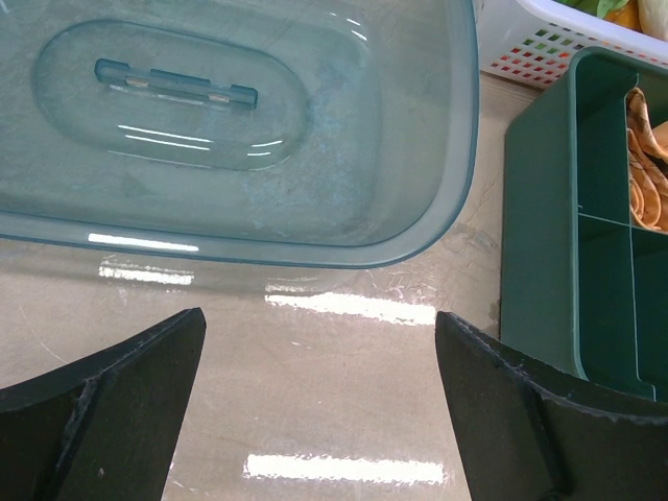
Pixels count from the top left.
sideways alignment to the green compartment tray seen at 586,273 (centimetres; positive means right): 19
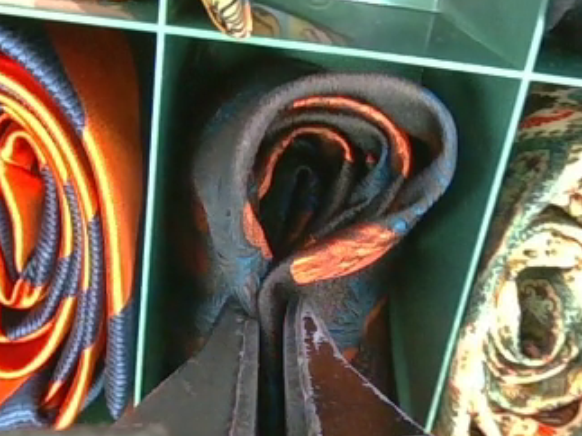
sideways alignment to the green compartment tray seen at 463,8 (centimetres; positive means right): 4
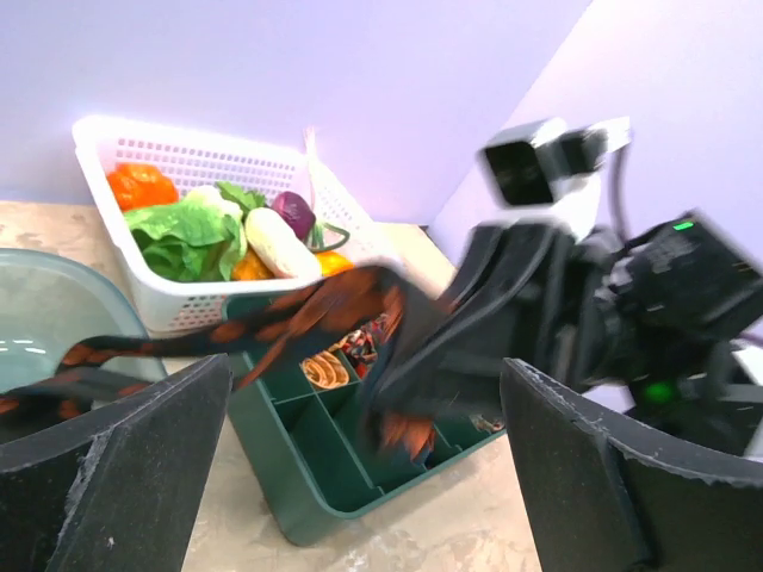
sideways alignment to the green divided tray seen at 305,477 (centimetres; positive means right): -6
